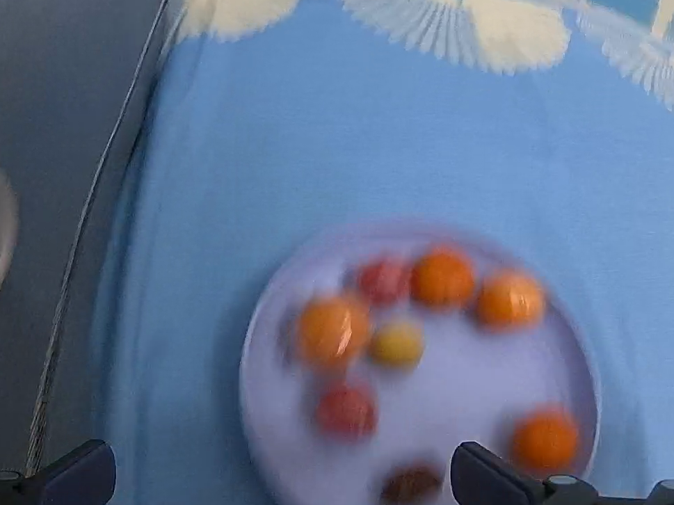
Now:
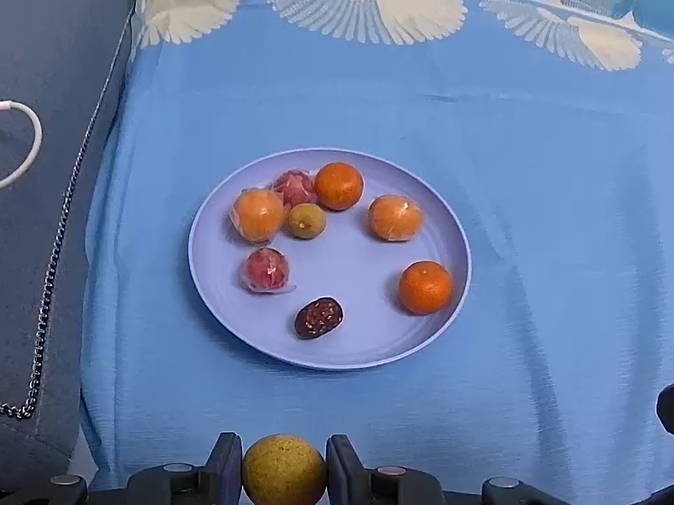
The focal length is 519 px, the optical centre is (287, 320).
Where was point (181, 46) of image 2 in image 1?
[228, 43]
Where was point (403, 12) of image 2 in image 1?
[500, 30]
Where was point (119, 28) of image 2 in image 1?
[150, 16]
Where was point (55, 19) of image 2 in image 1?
[63, 2]
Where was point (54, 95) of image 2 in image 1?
[52, 120]
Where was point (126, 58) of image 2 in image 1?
[157, 54]
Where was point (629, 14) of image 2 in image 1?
out of view
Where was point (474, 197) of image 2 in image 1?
[592, 299]
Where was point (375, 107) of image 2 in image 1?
[475, 156]
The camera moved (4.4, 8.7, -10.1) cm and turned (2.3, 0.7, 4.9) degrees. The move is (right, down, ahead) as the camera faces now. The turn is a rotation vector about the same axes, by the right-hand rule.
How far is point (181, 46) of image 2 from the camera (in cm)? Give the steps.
Match in image 1: (228, 43)
Lens distortion: too large to triangulate
Depth ~ 53.5 cm
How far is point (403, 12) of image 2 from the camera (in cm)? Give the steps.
Match in image 1: (500, 30)
Lens distortion: too large to triangulate
Depth ~ 57.0 cm
